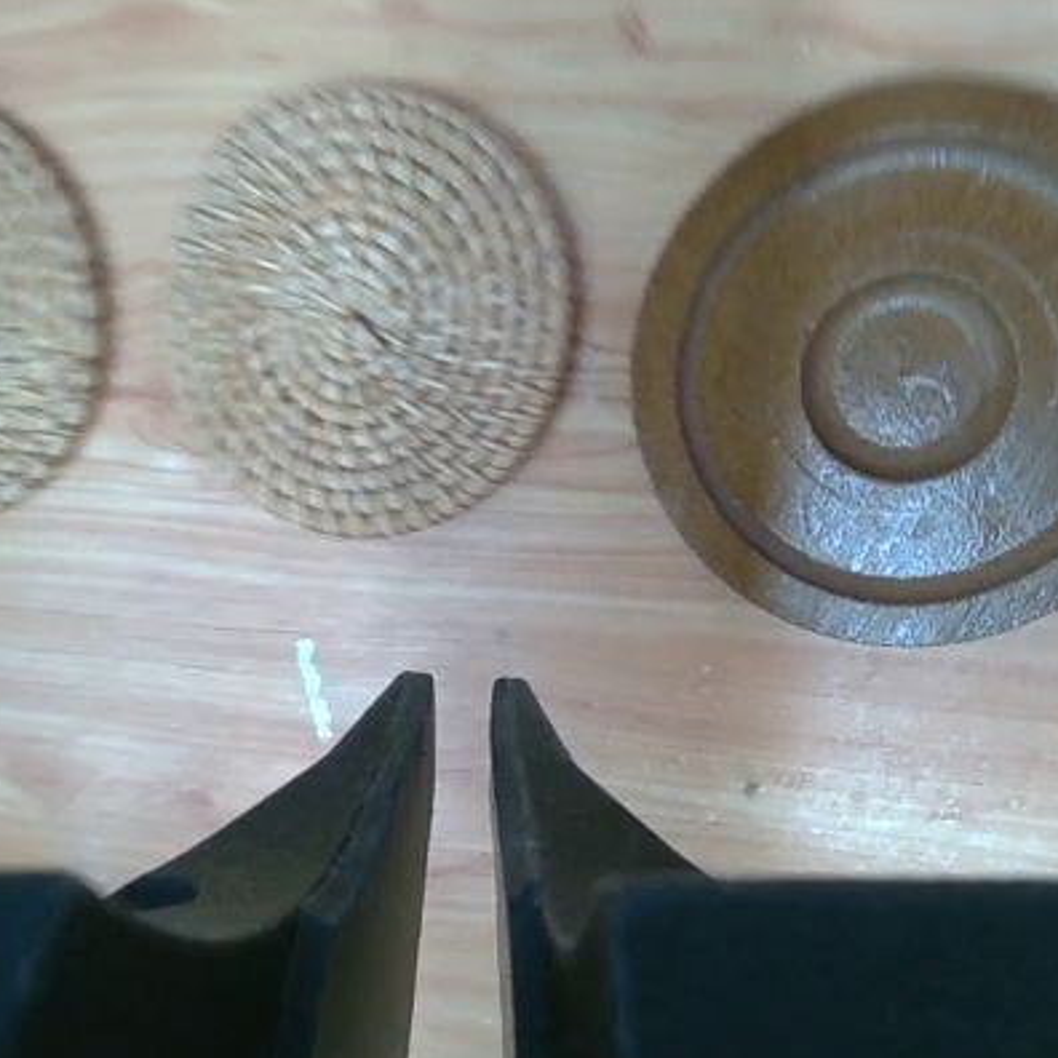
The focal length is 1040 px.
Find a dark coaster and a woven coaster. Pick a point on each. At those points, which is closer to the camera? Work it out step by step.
Dark coaster: pixel (931, 354), depth ~ 20.4 cm
Woven coaster: pixel (372, 268), depth ~ 23.0 cm
Compare the depths: 20.4 < 23.0
Closer to the camera: dark coaster
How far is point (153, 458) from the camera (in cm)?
25.7
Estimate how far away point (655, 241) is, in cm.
21.9
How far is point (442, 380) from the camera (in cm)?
23.0
